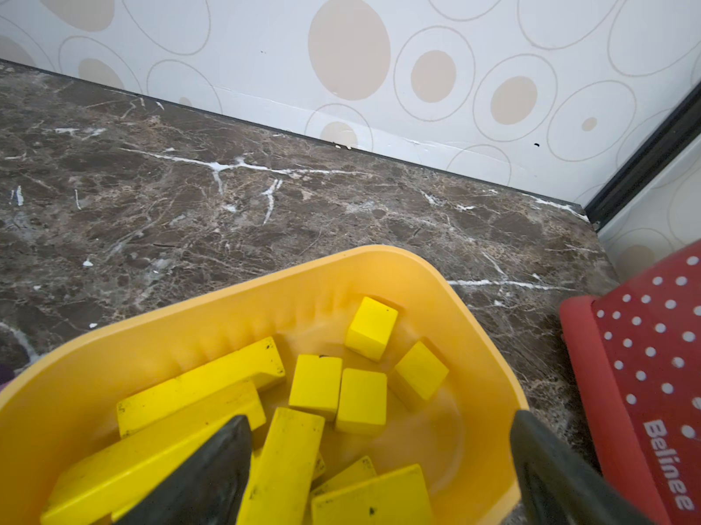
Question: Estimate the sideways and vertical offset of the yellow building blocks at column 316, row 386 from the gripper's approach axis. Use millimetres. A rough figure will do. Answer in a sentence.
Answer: Move 41 mm to the left and 64 mm down.

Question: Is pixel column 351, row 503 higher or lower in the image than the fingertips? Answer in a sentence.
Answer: In the image, pixel column 351, row 503 appears lower than the fingertips.

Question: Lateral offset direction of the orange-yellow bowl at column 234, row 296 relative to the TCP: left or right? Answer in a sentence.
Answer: Pretty sure it's left.

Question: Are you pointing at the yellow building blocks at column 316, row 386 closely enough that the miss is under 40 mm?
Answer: No.

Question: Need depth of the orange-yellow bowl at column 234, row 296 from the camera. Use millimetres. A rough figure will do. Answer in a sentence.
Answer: That's 181 mm.

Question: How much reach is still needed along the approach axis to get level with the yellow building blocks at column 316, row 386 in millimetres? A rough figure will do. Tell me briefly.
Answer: Something like 72 mm.

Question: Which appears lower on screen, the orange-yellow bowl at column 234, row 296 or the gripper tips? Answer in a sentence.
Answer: In the image, the gripper tips appear lower than the orange-yellow bowl at column 234, row 296.

